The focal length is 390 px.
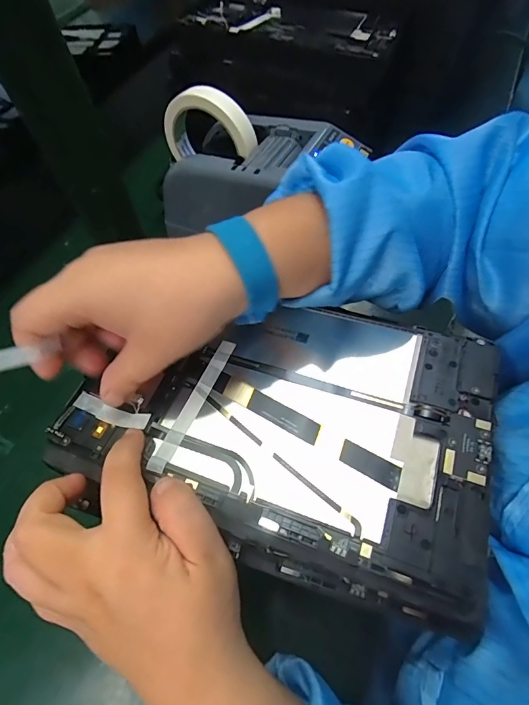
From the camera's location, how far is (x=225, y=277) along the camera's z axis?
0.20 meters

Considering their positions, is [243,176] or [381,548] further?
[243,176]

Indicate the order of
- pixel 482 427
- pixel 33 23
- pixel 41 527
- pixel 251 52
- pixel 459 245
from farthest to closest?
pixel 251 52 → pixel 33 23 → pixel 459 245 → pixel 482 427 → pixel 41 527

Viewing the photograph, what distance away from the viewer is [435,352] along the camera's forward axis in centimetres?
24.0

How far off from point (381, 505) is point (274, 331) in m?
0.12

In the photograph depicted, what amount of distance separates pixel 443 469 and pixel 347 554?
0.07 meters

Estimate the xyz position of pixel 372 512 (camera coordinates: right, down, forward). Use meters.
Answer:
(0.054, 0.081, 0.197)

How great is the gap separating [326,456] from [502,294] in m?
0.15

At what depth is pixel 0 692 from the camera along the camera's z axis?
0.28 m

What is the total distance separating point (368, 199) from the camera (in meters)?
0.21

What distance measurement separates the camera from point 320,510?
19.9 cm

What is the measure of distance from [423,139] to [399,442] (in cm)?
20.1

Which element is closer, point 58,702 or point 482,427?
point 482,427

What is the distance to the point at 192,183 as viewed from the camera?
0.39 meters

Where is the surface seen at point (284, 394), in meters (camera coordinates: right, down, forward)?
(0.012, 0.026, 0.238)

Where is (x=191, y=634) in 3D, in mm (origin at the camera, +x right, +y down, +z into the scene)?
(-32, 126, 174)

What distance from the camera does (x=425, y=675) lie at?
212 millimetres

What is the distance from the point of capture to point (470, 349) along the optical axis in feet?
0.78

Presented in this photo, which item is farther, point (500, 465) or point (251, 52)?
point (251, 52)

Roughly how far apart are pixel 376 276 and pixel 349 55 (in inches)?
12.48

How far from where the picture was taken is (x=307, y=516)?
7.78 inches

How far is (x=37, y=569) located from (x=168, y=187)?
36.0 cm

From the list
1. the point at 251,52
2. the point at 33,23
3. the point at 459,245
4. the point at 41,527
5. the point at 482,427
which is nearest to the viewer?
the point at 41,527
